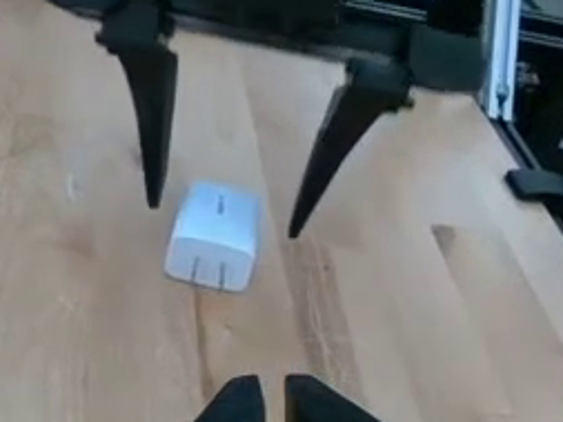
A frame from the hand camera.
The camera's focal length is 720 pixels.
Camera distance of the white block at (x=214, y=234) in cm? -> approx. 32.0 cm
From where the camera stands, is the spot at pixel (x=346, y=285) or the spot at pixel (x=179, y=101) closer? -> the spot at pixel (x=346, y=285)
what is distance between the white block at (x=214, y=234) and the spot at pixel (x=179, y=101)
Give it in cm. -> approx. 16.3 cm
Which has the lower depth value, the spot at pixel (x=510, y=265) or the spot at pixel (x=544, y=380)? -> the spot at pixel (x=544, y=380)
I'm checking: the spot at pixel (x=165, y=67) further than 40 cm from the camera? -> no
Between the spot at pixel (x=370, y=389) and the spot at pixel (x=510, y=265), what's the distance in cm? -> approx. 14.2 cm
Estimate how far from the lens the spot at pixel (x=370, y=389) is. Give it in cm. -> approx. 31.1 cm
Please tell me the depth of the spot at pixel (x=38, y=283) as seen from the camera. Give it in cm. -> approx. 30.4 cm
